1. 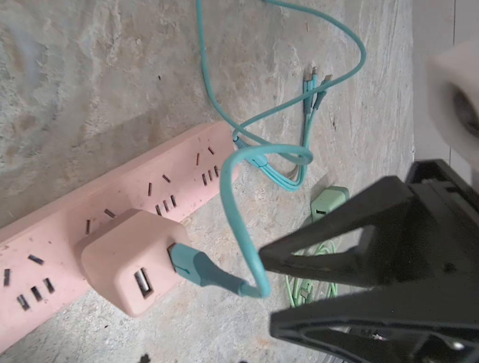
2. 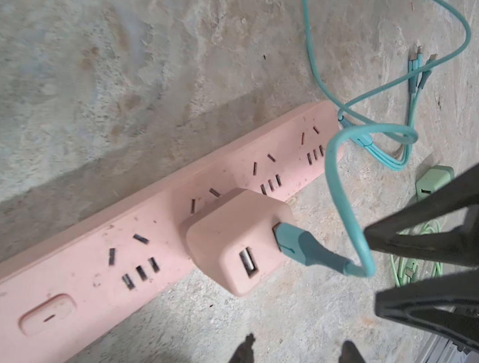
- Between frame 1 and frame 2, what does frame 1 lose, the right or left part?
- left
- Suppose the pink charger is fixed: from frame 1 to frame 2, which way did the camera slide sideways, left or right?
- left
